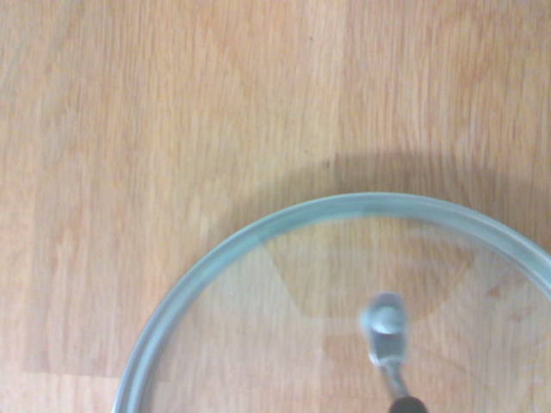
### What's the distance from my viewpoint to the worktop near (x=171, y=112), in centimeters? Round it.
18 centimeters

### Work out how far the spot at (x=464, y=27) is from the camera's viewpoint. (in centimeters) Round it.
18 centimeters

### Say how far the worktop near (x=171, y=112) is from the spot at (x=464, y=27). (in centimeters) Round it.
10 centimeters

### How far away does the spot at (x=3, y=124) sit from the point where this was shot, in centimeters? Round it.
18 centimeters

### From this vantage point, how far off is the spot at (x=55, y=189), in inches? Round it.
7 inches

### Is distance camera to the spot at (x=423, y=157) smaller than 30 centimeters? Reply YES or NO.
YES

